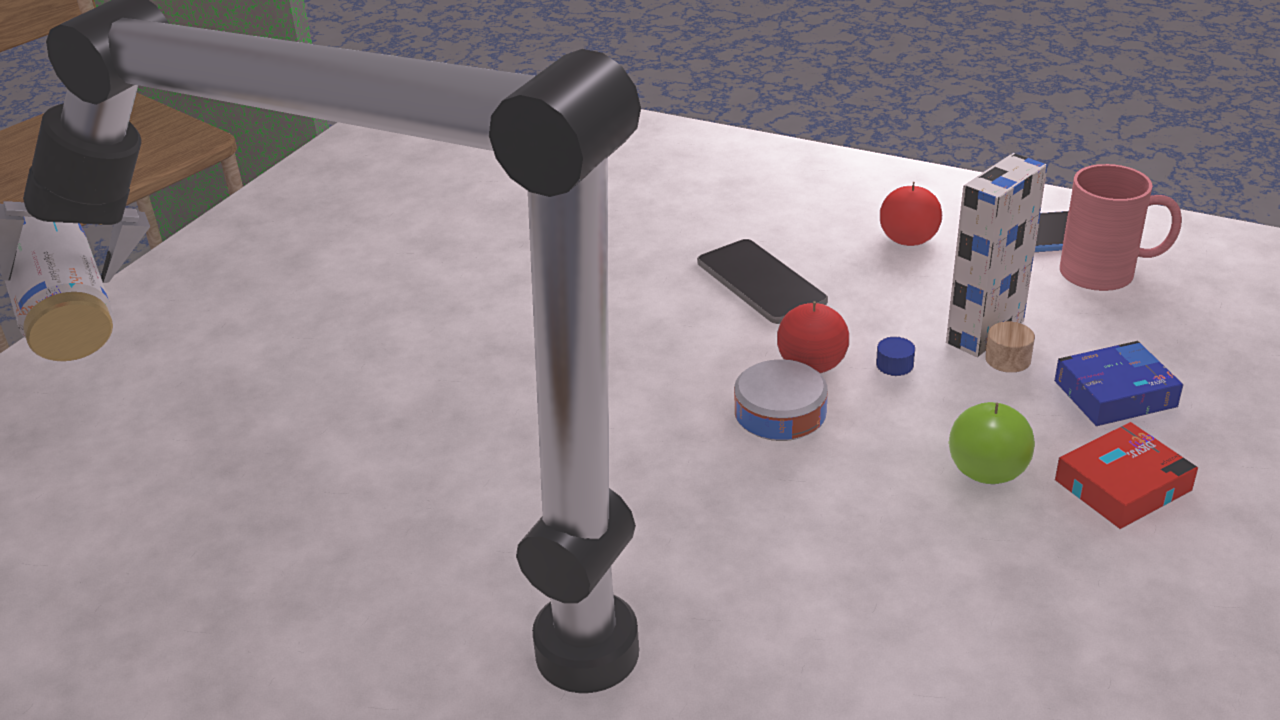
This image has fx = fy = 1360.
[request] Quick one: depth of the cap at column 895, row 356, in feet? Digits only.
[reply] 4.2
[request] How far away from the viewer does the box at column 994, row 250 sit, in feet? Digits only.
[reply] 4.1
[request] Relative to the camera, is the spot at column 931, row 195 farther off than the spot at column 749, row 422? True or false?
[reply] True.
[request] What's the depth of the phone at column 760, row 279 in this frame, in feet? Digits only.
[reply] 4.7
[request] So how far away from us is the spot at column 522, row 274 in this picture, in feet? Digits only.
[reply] 4.8
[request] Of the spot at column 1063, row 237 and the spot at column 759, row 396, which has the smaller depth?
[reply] spot at column 759, row 396
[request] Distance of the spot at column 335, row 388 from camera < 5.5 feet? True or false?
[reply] True.
